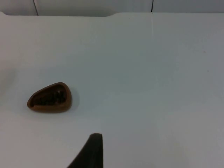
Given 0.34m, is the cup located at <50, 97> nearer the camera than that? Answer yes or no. No
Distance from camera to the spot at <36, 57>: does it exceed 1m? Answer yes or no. No
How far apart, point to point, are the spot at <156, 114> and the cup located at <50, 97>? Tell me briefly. Around 0.238m.
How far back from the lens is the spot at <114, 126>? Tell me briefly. Approximately 0.444m.
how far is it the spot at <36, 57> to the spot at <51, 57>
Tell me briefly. Around 0.041m, point to point.
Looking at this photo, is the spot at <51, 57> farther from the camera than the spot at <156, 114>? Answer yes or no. Yes
